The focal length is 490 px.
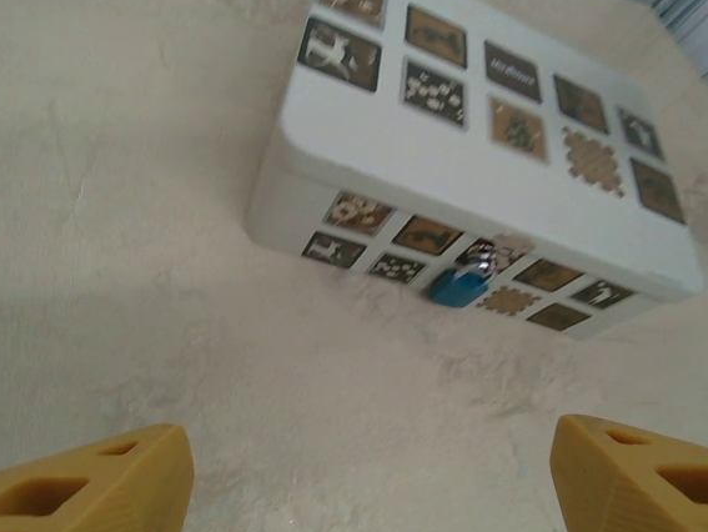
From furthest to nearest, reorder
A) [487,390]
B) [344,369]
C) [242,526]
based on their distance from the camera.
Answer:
1. [487,390]
2. [344,369]
3. [242,526]

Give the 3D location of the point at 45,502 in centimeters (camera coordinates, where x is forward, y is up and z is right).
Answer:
(7.4, -3.6, -4.7)

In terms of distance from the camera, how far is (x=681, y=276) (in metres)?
0.256

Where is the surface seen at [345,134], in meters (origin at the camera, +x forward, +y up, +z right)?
(0.208, 0.056, -0.004)

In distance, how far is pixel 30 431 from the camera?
0.188 metres

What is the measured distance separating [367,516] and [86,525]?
181 mm

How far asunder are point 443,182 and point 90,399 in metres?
0.175

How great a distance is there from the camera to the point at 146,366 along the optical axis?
0.215m

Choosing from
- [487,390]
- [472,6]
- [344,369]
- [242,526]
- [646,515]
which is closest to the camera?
[646,515]

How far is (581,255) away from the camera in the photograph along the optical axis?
0.237m

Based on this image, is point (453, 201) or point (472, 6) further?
point (472, 6)

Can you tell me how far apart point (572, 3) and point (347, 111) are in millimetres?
529

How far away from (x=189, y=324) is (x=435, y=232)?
0.125m

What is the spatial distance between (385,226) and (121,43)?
0.202 m

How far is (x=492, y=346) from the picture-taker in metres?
0.292

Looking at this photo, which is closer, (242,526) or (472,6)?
(242,526)

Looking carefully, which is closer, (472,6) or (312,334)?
(312,334)

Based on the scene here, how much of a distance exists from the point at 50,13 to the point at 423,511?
13.49 inches

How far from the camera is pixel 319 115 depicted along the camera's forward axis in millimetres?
206

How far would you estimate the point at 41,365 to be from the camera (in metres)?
0.200

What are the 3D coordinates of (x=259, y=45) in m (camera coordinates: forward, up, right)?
(0.338, 0.154, -0.066)

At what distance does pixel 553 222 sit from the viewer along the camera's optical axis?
9.27 inches

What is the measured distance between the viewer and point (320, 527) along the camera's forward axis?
211 millimetres
